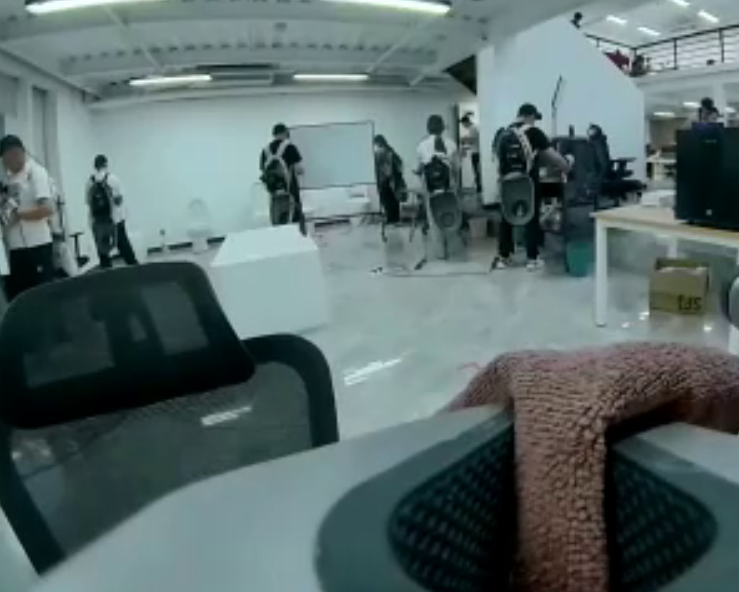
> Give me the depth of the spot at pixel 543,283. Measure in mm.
2999 millimeters
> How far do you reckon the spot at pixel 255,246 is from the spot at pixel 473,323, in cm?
186.6 centimeters
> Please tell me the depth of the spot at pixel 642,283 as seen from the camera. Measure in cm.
255.0 centimeters
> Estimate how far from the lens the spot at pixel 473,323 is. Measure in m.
2.593 meters
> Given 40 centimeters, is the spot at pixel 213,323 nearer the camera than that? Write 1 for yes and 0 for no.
0
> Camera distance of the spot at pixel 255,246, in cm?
329.1 centimeters
